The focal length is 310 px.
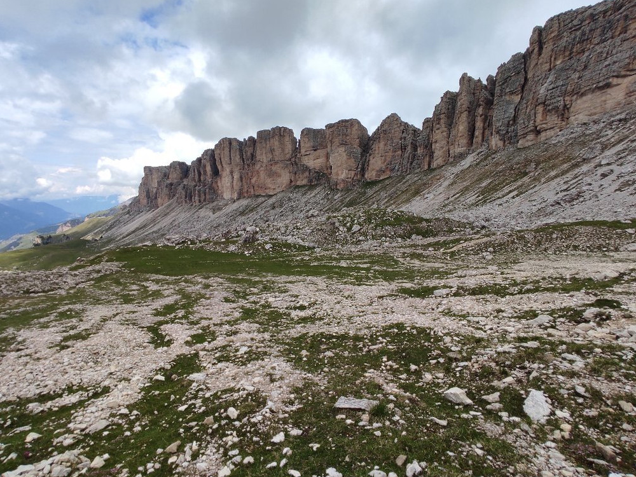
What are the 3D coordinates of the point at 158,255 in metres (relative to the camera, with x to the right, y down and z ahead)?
(-33.64, 3.69, 64.09)

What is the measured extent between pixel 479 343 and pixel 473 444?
20.1 feet

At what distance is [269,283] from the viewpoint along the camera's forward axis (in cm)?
3425

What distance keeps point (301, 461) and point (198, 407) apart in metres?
4.56

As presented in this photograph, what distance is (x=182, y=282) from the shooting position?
133 feet

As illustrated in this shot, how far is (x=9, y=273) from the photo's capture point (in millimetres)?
44956

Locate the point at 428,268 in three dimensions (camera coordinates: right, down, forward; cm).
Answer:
(1221, 336, 3430)

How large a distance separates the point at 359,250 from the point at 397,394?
148ft

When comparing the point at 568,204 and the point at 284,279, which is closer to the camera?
the point at 284,279

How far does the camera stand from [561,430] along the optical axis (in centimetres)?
692

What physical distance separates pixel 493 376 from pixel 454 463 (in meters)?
4.38

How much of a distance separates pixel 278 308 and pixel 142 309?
13.0 m

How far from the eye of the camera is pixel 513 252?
125 feet

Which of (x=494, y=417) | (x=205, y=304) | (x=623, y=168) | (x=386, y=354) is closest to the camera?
(x=494, y=417)

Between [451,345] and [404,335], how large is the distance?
233 centimetres

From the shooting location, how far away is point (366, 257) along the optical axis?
4669 centimetres

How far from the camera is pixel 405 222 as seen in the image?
61852 millimetres

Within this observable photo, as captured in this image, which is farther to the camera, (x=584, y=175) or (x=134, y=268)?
(x=584, y=175)

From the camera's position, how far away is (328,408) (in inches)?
352

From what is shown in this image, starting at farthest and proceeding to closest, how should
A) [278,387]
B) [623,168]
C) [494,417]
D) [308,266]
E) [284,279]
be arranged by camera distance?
[623,168] > [308,266] > [284,279] > [278,387] > [494,417]

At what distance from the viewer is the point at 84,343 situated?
17863 mm

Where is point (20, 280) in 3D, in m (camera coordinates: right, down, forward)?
(-38.31, 5.43, 38.63)

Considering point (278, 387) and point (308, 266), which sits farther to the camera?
point (308, 266)
